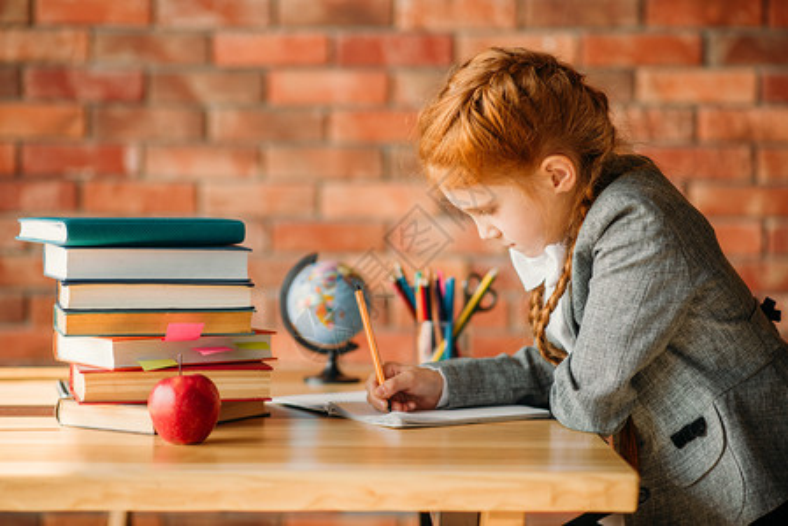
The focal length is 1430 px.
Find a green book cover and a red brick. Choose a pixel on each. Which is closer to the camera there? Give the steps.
Green book cover: pixel (132, 232), depth ≈ 165.8 cm
Red brick: pixel (641, 49), depth ≈ 261.4 cm
Comparison: 165.8 < 261.4
Closer: green book cover
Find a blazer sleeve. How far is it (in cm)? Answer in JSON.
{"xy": [622, 311], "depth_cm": 163.1}
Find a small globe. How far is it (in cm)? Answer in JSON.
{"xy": [325, 304], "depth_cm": 211.6}
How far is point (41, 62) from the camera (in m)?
2.59
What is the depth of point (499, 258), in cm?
262.8
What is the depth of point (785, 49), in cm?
262.6
